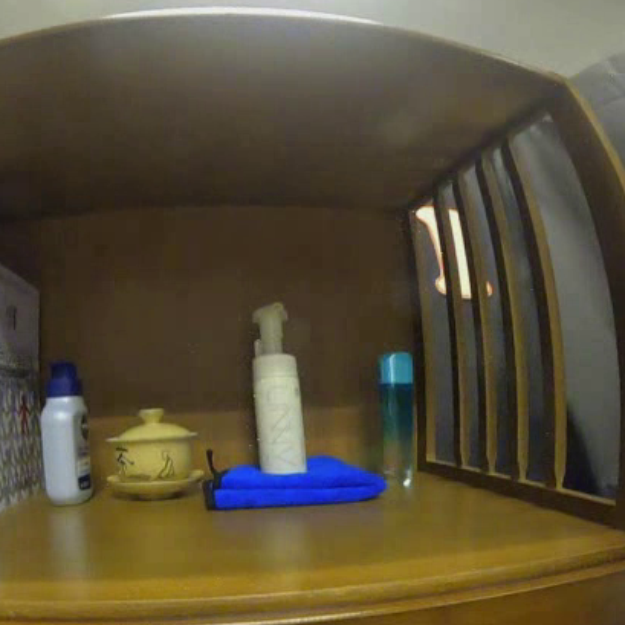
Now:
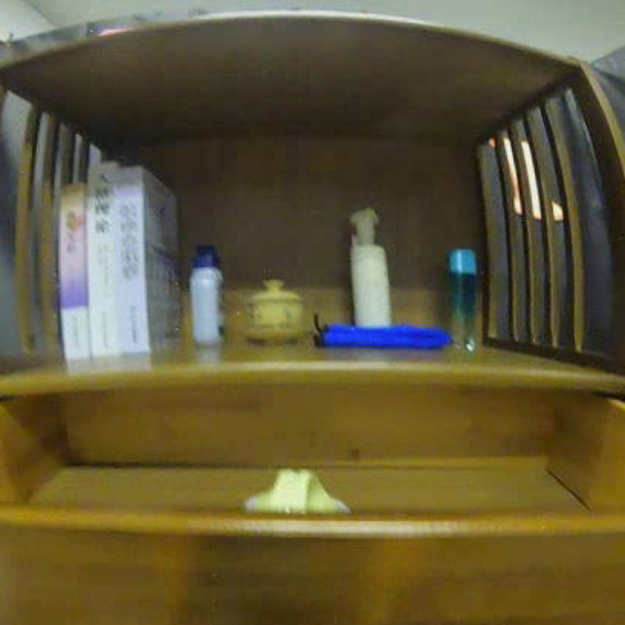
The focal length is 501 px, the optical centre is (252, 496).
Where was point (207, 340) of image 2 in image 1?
[64, 497]
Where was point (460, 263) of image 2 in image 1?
[393, 372]
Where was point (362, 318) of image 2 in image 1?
[269, 457]
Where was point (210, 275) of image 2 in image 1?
[67, 406]
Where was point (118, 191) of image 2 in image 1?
out of view
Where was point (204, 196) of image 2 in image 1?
[71, 291]
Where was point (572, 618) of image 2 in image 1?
moved
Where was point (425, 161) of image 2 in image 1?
[348, 236]
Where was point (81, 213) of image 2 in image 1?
out of view
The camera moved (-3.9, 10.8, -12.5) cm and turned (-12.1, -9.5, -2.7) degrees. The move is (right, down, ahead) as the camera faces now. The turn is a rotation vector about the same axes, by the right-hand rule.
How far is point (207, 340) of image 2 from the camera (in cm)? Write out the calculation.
In image 1: (64, 497)
Lens distortion: too large to triangulate
Estimated depth ≈ 54.0 cm
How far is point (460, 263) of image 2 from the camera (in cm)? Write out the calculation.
In image 1: (393, 372)
Lens distortion: too large to triangulate
Estimated depth ≈ 49.7 cm
